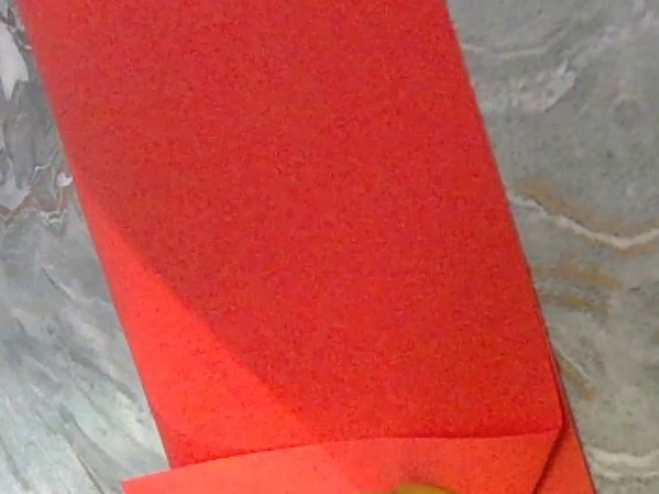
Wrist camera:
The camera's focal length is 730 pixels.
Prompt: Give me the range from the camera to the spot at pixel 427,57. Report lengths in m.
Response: Roughly 0.074 m from the viewpoint.

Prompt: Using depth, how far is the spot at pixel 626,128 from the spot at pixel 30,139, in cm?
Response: 15.9 cm

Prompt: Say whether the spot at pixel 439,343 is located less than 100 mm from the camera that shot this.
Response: Yes.

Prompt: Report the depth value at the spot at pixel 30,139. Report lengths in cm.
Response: It's 18.5 cm away.

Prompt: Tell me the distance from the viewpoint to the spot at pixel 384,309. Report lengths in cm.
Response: Estimated at 8.8 cm.

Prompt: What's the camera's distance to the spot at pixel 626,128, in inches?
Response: That's 2.4 in.

